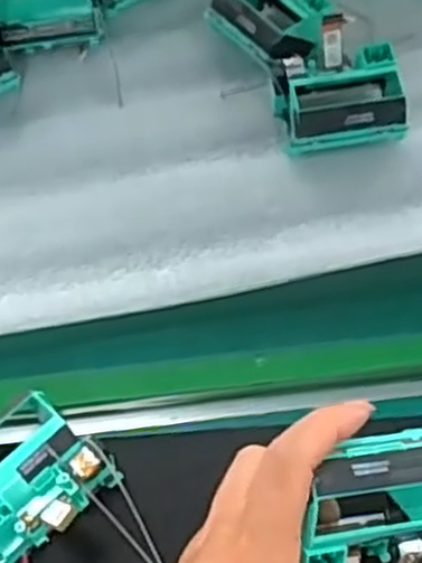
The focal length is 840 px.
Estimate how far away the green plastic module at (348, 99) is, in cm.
48.0
